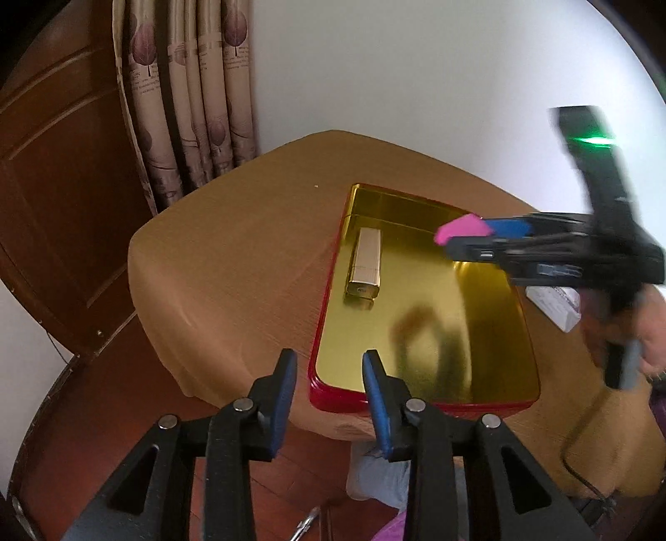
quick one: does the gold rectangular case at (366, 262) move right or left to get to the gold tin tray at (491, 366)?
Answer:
right
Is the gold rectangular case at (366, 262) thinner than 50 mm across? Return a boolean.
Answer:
true
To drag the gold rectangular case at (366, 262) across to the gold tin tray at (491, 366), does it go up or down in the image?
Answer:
down
